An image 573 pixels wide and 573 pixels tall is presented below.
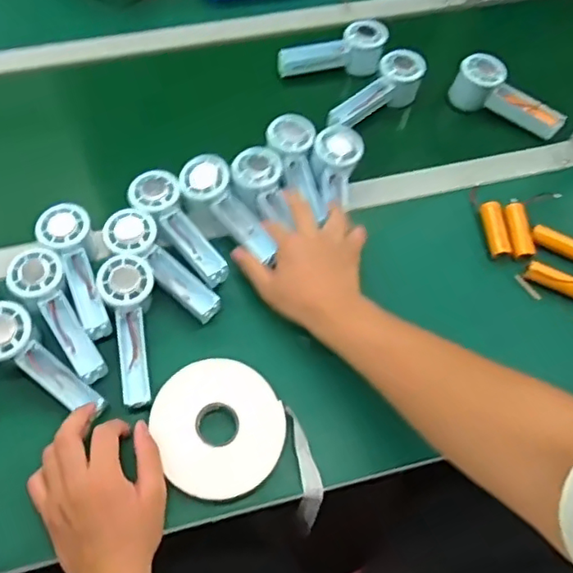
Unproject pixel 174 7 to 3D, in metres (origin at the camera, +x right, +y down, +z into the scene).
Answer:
(-0.190, -0.475, 0.958)

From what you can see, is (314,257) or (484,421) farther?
(314,257)

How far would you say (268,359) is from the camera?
67.4 centimetres

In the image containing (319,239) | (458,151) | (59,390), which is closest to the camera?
(59,390)

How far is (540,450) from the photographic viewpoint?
46.7 cm

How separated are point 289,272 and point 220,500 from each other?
0.232m

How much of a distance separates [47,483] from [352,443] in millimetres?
299

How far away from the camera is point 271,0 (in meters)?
0.951

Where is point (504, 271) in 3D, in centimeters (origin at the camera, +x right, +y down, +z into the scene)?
(25.4, -2.0, 72.4)

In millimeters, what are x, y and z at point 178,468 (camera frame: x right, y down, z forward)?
(-103, 170, 572)

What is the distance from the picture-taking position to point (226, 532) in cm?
67.7

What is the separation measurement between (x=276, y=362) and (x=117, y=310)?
185 mm

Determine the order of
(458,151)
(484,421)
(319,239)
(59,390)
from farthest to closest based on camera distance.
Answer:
(458,151) > (319,239) > (59,390) > (484,421)

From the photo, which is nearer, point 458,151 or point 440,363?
point 440,363

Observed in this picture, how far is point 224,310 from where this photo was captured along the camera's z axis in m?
0.680

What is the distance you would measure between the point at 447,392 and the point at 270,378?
21.7cm

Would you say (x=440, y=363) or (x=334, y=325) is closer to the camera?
(x=440, y=363)

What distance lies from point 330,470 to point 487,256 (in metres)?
0.311

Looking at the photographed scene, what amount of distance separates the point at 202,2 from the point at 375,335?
689mm

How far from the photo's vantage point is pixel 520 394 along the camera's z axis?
485mm

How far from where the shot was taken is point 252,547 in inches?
26.62

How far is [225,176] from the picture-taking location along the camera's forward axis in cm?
68.3

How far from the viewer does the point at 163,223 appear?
673mm
